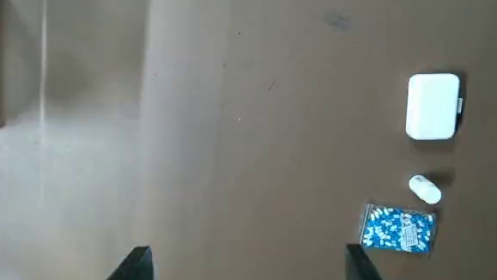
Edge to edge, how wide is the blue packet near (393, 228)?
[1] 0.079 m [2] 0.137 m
[1]
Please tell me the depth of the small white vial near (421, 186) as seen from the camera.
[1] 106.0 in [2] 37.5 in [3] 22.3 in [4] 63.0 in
[3]
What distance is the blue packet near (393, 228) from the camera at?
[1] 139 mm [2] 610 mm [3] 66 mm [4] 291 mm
[2]
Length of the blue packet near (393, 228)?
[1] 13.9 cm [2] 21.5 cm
[1]
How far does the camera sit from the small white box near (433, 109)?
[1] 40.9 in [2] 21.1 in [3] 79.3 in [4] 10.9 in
[2]
